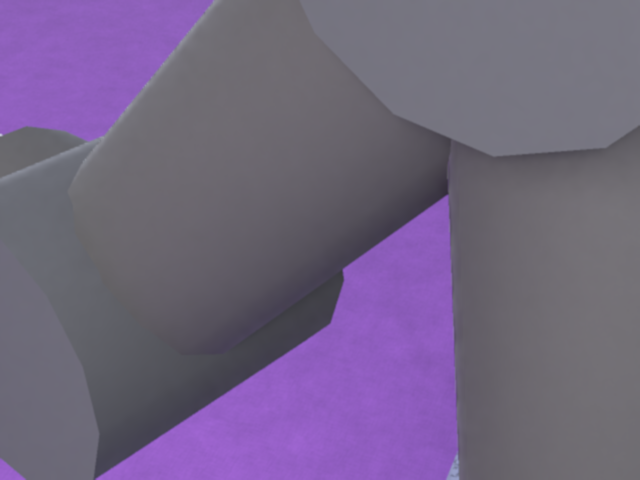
<question>how far is point x=280, y=343 from point x=59, y=286 in real life
(in cm) Digits only.</question>
<answer>10.0</answer>
<question>How far is point x=303, y=347 to point x=449, y=429? (in cm) Digits only.</question>
<answer>25.4</answer>
<question>What is the distance between the camera and point x=528, y=298? (in cm) Digits only.</question>
<answer>23.9</answer>
<question>Report the depth value at point x=73, y=128. (in cm) Digits only.</question>
<answer>213.0</answer>
<question>Tell me the distance from the viewpoint to point x=303, y=347. (in cm) Digits only.</question>
<answer>159.2</answer>
